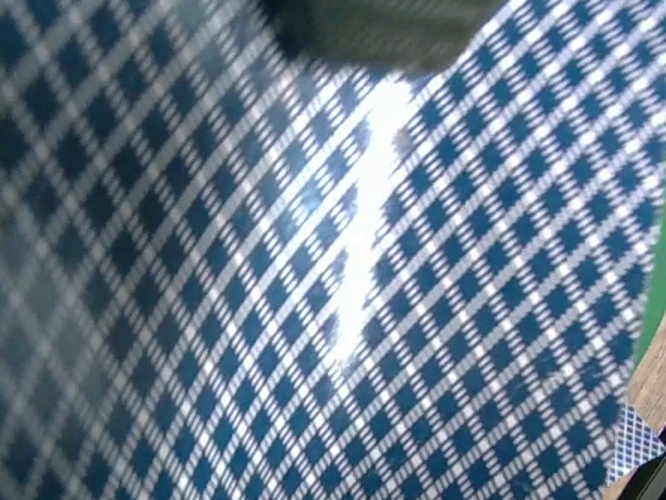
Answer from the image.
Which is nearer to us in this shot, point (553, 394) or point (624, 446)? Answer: Pretty sure it's point (553, 394).
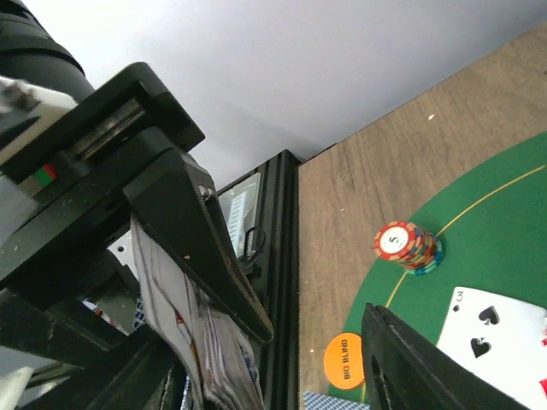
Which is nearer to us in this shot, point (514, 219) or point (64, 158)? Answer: Pretty sure it's point (64, 158).
